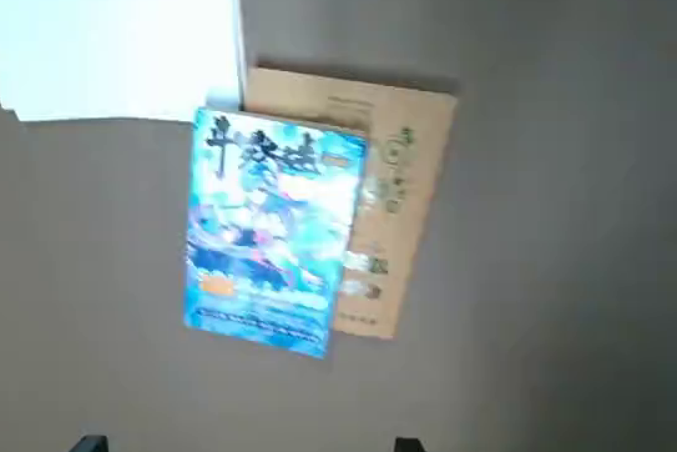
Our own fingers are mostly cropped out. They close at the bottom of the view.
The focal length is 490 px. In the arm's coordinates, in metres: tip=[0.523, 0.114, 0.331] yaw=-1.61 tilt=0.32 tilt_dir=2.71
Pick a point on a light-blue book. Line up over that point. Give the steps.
Light-blue book: at (272, 231)
Going straight down, the gripper lands at: (316, 212)
Error right in the picture ≈ -0.039 m
Error up in the picture ≈ -0.020 m
Picture right, in the arm's axes = (cos(yaw), sin(yaw)) = (cos(-1.61), sin(-1.61)) = (-0.039, -0.999)
Picture up, in the arm's axes = (-sin(yaw), cos(yaw)) = (0.999, -0.039)
Move = error right × picture right + error up × picture up = -0.039 × (-0.039, -0.999) + (-0.020) × (0.999, -0.039) = (-0.018, 0.040) m
Target = tip + move = (0.523, 0.114) + (-0.018, 0.040) = (0.505, 0.154) m
Length of the move = √((-0.018)² + 0.040²) = 0.044 m
Lined up before the move (within 0.02 m)? 0.044 ≥ 0.02, so no
